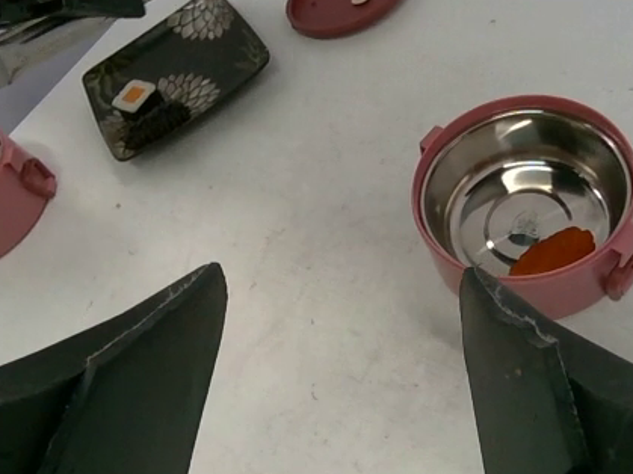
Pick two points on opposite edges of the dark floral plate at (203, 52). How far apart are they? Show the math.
True span ≈ 19.4 cm
Edges: (99, 123), (246, 23)
Span in the image = sqrt((246 - 99)^2 + (123 - 23)^2) = 178 px
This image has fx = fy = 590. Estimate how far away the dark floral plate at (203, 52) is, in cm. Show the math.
Distance from the camera = focal length * true span / span in the image = 590 * 19.4 / 178 = 64.3 cm
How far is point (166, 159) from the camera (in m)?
0.61
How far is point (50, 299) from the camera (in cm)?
55.5
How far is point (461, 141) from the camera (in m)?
0.43
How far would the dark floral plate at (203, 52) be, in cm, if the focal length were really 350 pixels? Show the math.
Distance from the camera = focal length * true span / span in the image = 350 * 19.4 / 178 = 38.1 cm
